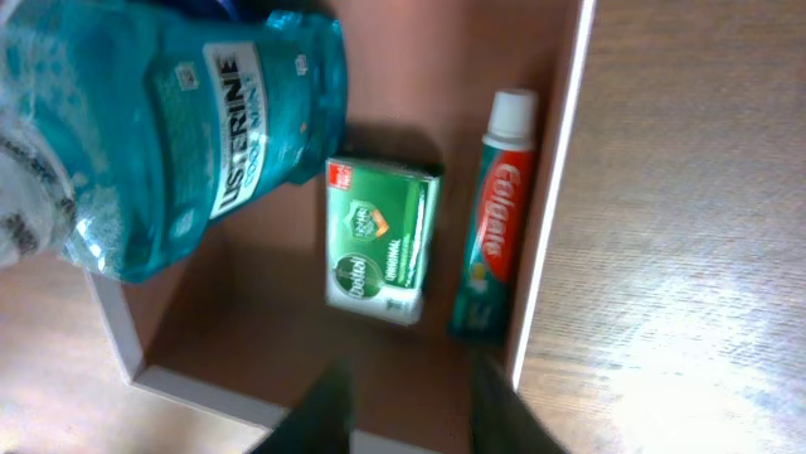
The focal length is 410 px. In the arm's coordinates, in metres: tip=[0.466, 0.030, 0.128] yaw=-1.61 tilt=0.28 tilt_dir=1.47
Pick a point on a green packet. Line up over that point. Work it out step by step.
Green packet: pixel (382, 191)
Where the gripper would land: (469, 203)
Offset right in the image ≈ -0.041 m
Offset up in the image ≈ 0.006 m
Image right, in the arm's axes = (cos(yaw), sin(yaw)) = (cos(-1.61), sin(-1.61)) = (-0.039, -0.999)
Image up, in the arm's axes = (-sin(yaw), cos(yaw)) = (0.999, -0.039)
Move = offset right × image right + offset up × image up = -0.041 × (-0.039, -0.999) + 0.006 × (0.999, -0.039) = (0.008, 0.041) m
Goal = tip + move = (0.466, 0.030) + (0.008, 0.041) = (0.474, 0.071) m
Length of the move = √(0.008² + 0.041²) = 0.042 m
Already lined up (within 0.02 m)? 0.042 ≥ 0.02, so no
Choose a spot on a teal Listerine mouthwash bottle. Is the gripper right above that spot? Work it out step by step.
Teal Listerine mouthwash bottle: pixel (171, 112)
Where the gripper would land: (469, 203)
Offset right in the image ≈ -0.066 m
Offset up in the image ≈ 0.054 m
Image right, in the arm's axes = (cos(yaw), sin(yaw)) = (cos(-1.61), sin(-1.61)) = (-0.039, -0.999)
Image up, in the arm's axes = (-sin(yaw), cos(yaw)) = (0.999, -0.039)
Move = offset right × image right + offset up × image up = -0.066 × (-0.039, -0.999) + 0.054 × (0.999, -0.039) = (0.057, 0.064) m
Goal = tip + move = (0.466, 0.030) + (0.057, 0.064) = (0.523, 0.094) m
Length of the move = √(0.057² + 0.064²) = 0.086 m
Lined up (within 0.02 m)? 0.086 ≥ 0.02, so no
